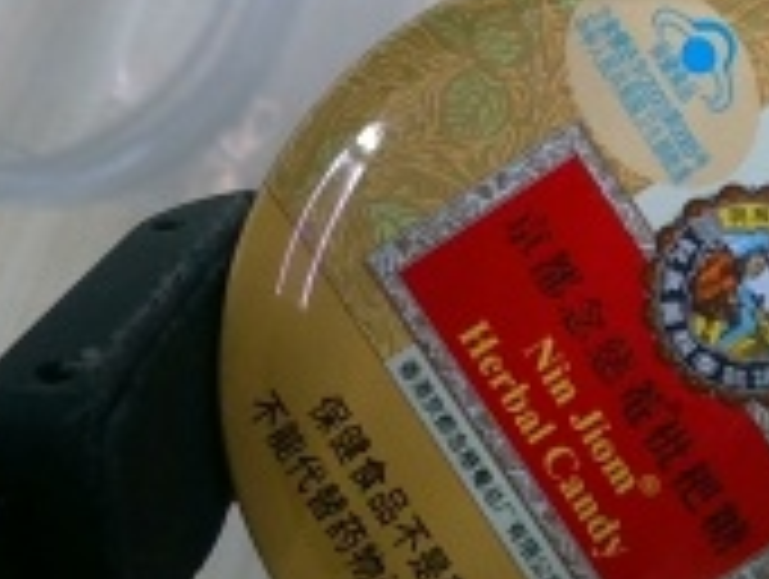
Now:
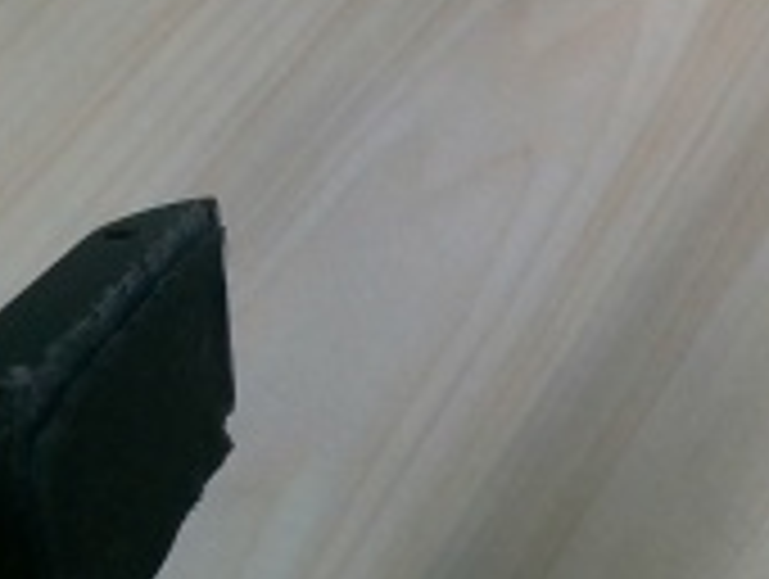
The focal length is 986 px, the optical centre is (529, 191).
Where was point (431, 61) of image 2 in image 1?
hidden
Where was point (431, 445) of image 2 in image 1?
out of view
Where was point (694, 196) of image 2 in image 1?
hidden
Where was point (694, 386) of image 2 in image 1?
out of view
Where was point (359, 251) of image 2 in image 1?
hidden
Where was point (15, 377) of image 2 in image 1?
on the gripper
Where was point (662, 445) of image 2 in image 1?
out of view
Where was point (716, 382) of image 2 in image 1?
out of view
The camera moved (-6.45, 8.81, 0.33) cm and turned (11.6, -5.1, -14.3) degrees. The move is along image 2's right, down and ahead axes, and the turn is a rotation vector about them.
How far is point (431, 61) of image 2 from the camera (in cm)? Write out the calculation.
Same point in image 1: hidden, so can't triangulate
Depth by eye: about 21.1 cm
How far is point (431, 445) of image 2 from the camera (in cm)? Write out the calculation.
Same point in image 1: out of view, so can't triangulate
Depth by eye: about 18.3 cm
